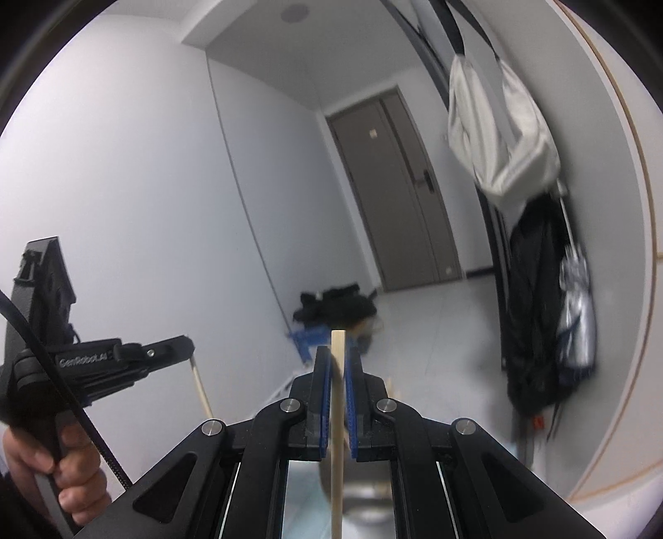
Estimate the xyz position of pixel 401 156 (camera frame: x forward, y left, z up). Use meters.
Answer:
(2.173, -0.597, 1.272)

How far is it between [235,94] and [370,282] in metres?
2.186

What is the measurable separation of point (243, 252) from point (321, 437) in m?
1.353

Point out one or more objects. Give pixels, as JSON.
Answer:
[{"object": "bowl", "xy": [369, 498]}]

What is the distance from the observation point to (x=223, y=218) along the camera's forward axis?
1.221 meters

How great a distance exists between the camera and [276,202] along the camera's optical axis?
1606 mm

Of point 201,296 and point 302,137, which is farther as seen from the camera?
point 302,137

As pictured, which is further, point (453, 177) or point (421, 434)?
point (453, 177)

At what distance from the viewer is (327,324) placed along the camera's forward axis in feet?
4.480

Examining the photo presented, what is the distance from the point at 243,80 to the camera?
143.3 centimetres

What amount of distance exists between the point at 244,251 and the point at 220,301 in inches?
12.95

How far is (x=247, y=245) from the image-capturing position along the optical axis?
133.9 cm

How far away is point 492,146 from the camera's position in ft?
1.090

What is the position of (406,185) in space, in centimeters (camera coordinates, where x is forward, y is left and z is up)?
(226.2, -65.0, 99.1)

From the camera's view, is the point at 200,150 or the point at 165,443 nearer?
the point at 165,443

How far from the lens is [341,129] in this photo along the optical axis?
2329 millimetres

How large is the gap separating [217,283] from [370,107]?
2.239m

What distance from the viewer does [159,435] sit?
70.3 centimetres
